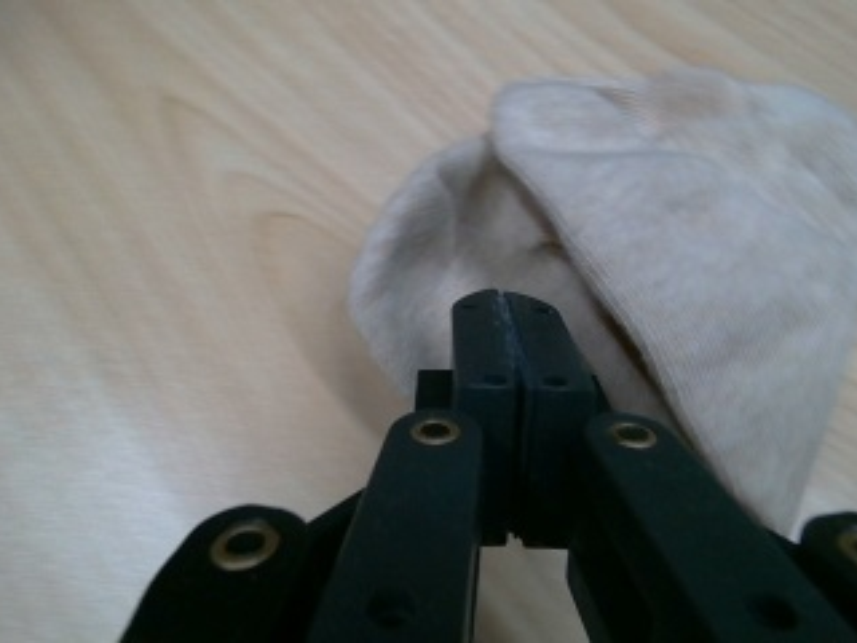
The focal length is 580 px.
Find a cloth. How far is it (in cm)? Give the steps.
Location: (684, 202)
Edges: (421, 169), (852, 333)
Span in the image = √((852 − 421)² + (333 − 169)²) = 461 px
Actual span ≈ 8.8 cm
Depth = focal length × actual span ÷ span in the image = 580 × 8.8 ÷ 461 = 11.1 cm
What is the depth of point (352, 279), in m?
0.107
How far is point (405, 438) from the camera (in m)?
0.069
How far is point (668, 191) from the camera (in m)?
0.107
